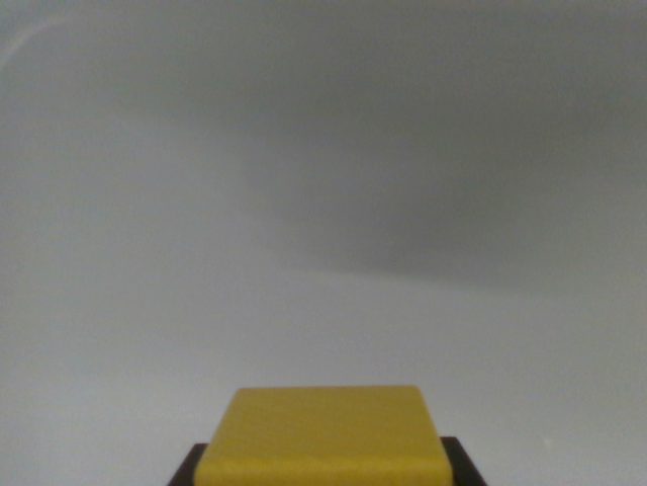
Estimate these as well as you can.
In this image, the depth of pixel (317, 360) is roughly 255mm.
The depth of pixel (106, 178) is 248mm.
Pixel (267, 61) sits 243mm from the camera.
